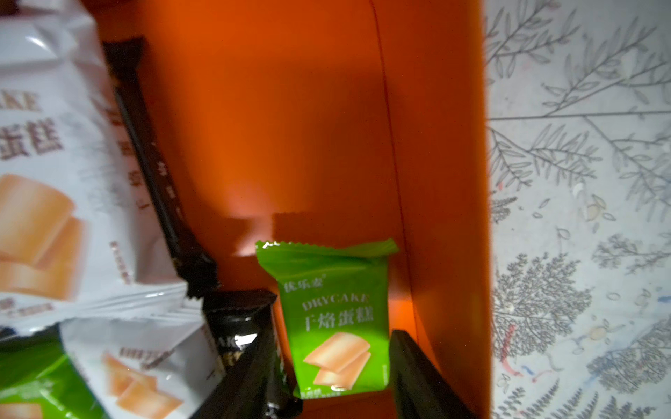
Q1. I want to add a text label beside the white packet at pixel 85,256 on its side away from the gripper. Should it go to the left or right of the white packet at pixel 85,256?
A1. left

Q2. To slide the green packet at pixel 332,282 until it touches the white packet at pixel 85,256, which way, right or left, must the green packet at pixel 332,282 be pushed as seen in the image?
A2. left

